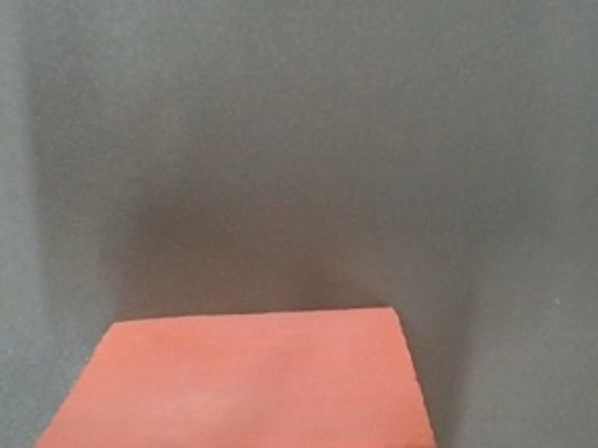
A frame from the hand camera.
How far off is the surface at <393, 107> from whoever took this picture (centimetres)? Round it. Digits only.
16
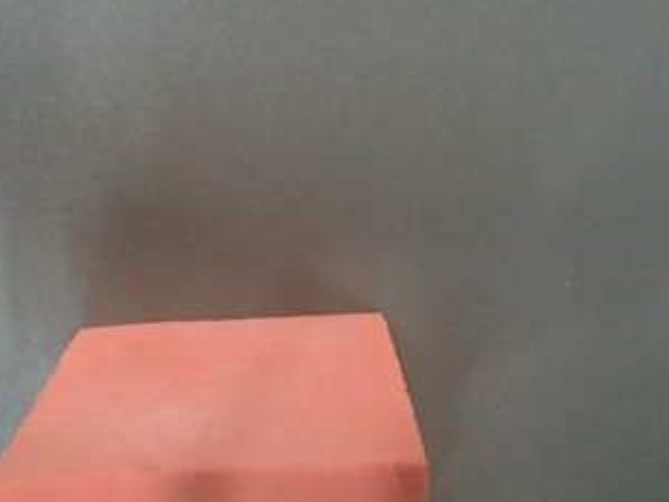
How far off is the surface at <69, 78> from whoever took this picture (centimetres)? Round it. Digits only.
16
